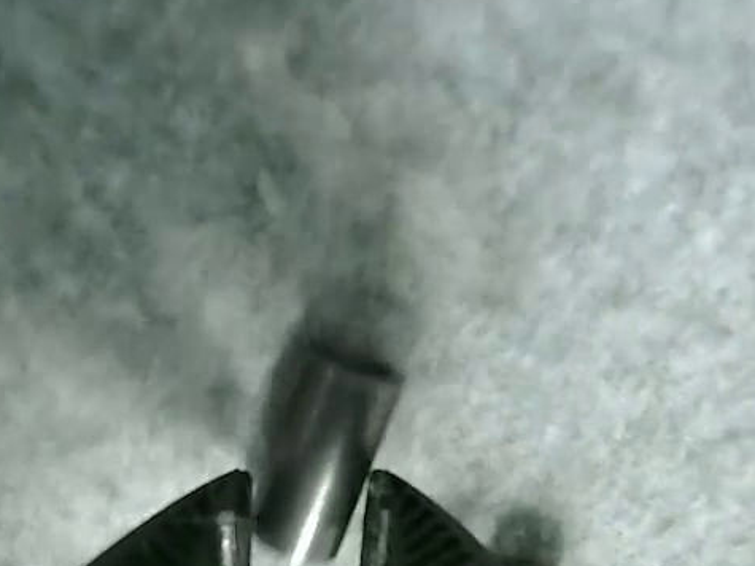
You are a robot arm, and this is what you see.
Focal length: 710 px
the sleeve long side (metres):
0.04
